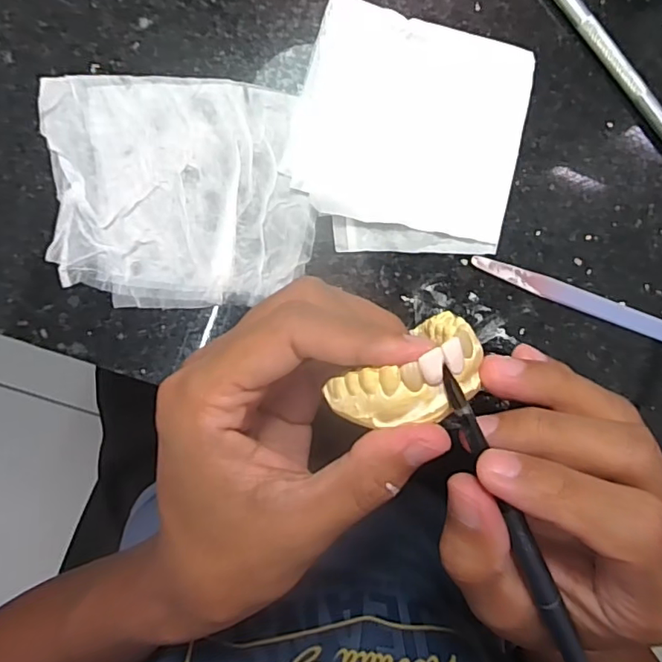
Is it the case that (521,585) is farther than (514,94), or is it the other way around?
(514,94)

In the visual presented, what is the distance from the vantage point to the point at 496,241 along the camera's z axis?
9.01 inches

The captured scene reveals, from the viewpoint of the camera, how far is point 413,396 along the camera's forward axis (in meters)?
0.16

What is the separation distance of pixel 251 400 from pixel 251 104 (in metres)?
0.13

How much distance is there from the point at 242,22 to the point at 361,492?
19.0 centimetres

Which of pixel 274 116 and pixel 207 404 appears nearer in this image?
pixel 207 404

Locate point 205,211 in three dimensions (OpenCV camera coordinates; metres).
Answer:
(-0.051, -0.050, 0.233)

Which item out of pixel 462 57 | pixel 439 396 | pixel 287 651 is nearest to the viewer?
pixel 439 396

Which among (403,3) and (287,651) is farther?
(287,651)

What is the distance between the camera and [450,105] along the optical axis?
0.23 meters

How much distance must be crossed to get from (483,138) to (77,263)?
0.577 feet

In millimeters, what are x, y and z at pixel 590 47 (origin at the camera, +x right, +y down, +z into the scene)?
(114, -125, 224)

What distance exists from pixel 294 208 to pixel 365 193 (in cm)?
3.1

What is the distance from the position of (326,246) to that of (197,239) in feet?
0.17

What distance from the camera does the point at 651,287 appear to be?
0.24m

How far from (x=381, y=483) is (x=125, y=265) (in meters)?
0.14

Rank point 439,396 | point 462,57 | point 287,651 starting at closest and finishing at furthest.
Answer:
1. point 439,396
2. point 462,57
3. point 287,651

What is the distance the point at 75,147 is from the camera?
22.8cm

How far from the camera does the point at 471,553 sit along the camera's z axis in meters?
0.16

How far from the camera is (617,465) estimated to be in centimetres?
14.9

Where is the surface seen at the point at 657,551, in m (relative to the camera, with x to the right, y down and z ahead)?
(0.085, 0.057, 0.135)

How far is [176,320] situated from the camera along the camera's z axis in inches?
9.34

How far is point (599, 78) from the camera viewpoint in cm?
22.8
